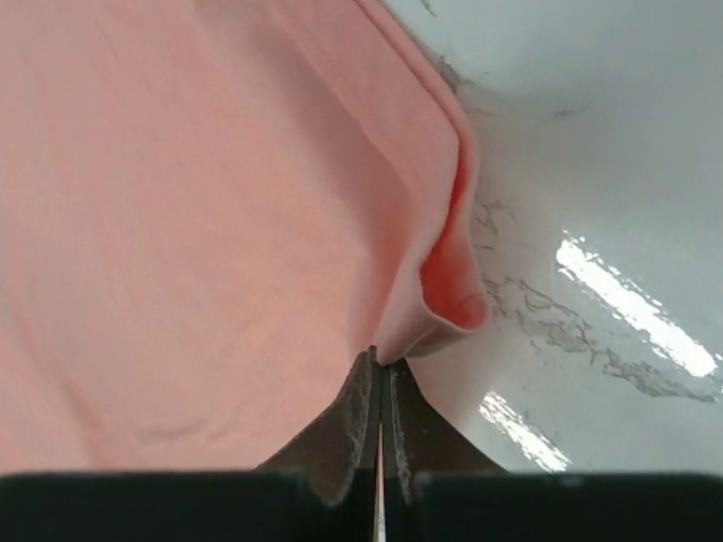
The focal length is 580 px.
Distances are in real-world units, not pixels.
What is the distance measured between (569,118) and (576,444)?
4.75 inches

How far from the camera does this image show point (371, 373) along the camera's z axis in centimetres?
12.4

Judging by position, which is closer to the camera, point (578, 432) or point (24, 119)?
point (578, 432)

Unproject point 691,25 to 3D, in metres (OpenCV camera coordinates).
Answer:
(0.085, -0.063, 0.144)

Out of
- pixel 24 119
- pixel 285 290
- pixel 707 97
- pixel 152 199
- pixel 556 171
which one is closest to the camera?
pixel 707 97

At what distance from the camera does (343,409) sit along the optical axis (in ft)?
0.34

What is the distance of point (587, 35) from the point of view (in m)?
0.16

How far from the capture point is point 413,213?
0.21 m

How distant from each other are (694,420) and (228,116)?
0.691ft

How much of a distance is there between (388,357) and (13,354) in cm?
45.3

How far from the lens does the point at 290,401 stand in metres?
0.30

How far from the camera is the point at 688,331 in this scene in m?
0.17

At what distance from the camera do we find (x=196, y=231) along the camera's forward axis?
28.6cm

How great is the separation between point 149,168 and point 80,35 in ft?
0.23

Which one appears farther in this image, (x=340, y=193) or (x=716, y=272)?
(x=340, y=193)

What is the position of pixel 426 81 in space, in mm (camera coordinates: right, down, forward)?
(22, -62, 189)

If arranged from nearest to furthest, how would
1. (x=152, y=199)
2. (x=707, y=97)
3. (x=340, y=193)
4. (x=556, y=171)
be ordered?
(x=707, y=97) < (x=556, y=171) < (x=340, y=193) < (x=152, y=199)

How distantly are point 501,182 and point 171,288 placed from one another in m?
0.20

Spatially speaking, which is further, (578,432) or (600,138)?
(578,432)

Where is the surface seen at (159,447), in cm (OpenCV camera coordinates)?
(-13.9, 12.2, 39.9)

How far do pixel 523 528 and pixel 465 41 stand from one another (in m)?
0.17

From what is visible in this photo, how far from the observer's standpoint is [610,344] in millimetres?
190

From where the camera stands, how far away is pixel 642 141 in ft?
0.53
